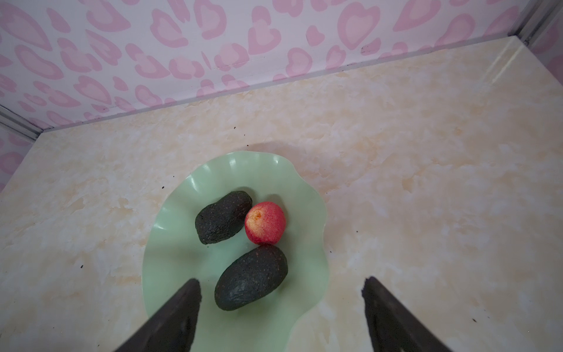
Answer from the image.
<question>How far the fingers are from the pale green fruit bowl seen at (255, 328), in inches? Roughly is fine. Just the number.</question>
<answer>6</answer>
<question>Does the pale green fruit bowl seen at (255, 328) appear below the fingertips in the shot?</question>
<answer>Yes.</answer>
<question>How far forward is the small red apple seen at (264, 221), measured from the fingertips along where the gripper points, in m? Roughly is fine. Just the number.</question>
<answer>0.14</answer>
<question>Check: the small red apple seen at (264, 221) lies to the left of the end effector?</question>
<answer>Yes.</answer>
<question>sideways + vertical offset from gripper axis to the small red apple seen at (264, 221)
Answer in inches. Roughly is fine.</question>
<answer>1 left / 3 down</answer>
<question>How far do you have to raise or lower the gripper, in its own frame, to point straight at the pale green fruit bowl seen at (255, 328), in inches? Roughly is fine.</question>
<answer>6 down</answer>
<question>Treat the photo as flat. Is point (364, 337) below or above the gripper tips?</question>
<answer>Below.</answer>
